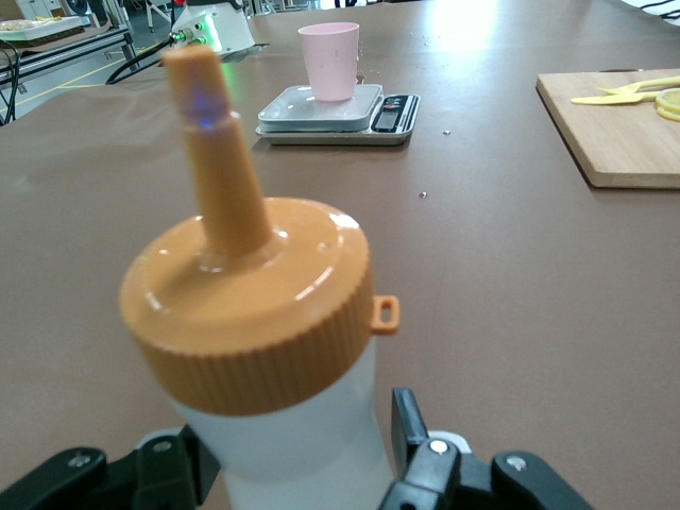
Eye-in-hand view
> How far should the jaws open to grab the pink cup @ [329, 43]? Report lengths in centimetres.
6.4
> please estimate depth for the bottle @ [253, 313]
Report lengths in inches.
2.8
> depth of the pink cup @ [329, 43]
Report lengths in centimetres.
48.5
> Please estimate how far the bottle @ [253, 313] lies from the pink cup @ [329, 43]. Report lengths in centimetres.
49.2
